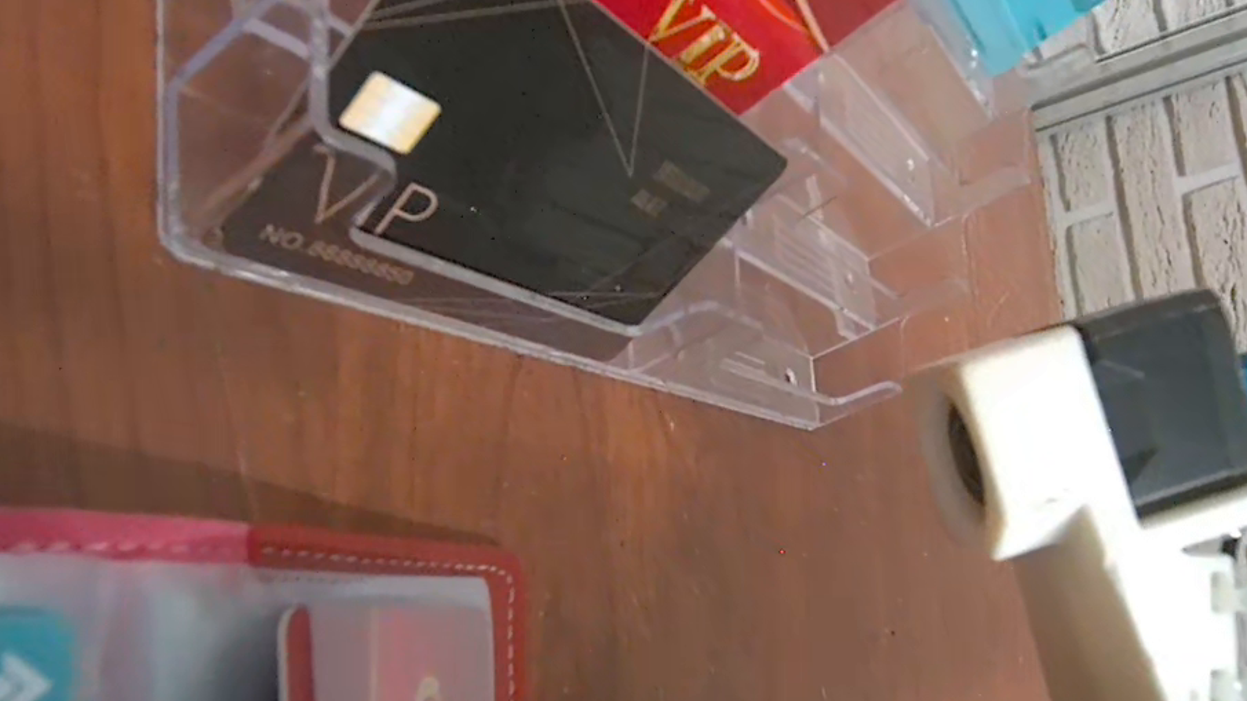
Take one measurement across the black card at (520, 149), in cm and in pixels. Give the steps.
Physical size ≈ 4.4 cm
Endpoints: (434, 258), (621, 25)
Size in pixels = √((621 - 434)² + (258 - 25)²) = 299 px
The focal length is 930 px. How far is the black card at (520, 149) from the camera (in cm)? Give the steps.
Distance = focal length · physical size / size in pixels = 930 · 4.4 / 299 = 13.7 cm
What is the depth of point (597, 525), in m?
0.19
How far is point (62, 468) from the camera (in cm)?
10.5
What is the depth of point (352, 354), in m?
0.14
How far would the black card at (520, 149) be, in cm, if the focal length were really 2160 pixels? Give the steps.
Distance = focal length · physical size / size in pixels = 2160 · 4.4 / 299 = 31.8 cm
